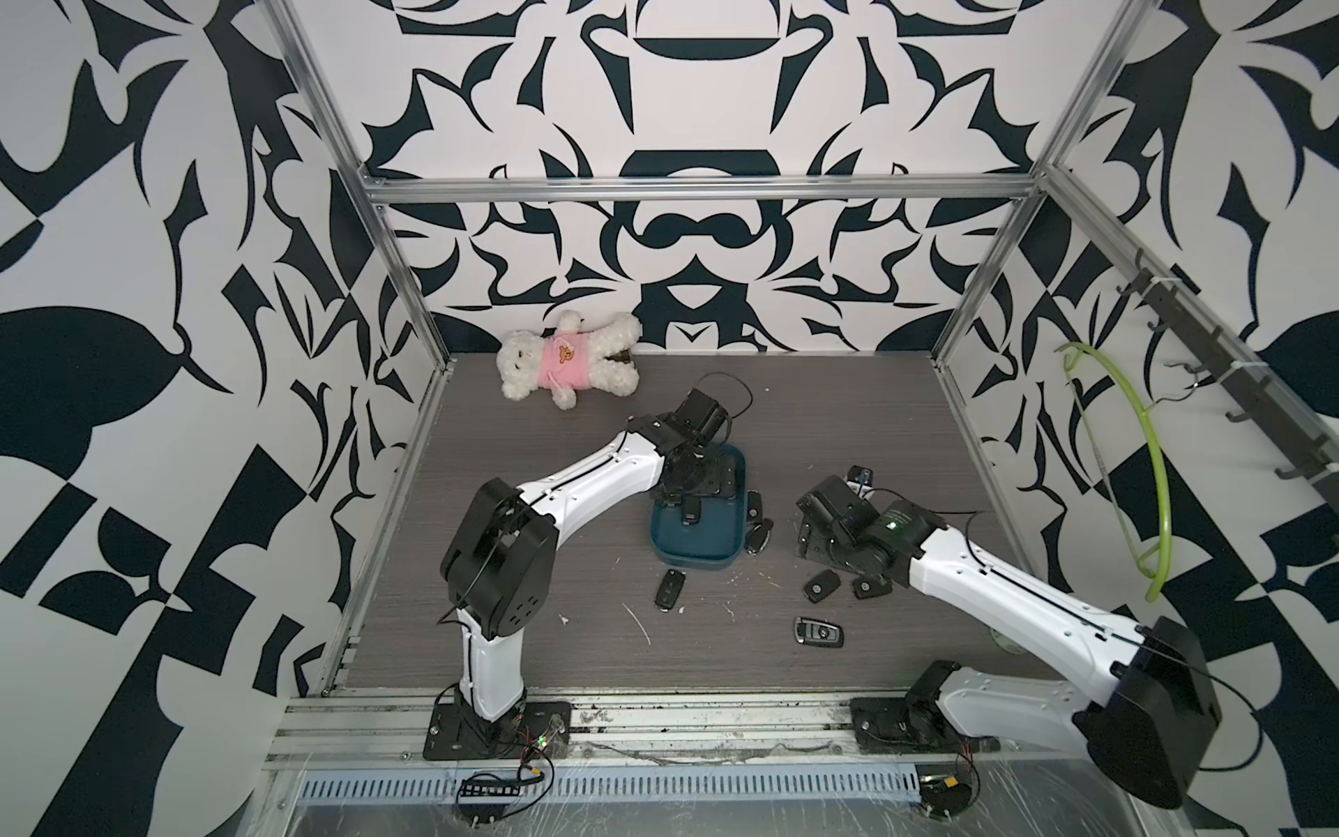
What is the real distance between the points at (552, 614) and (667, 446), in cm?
41.5
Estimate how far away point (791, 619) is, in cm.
85.1
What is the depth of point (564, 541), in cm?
51.3
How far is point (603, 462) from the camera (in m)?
0.575
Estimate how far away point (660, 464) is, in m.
0.623
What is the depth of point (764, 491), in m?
0.985
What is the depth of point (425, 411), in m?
1.186
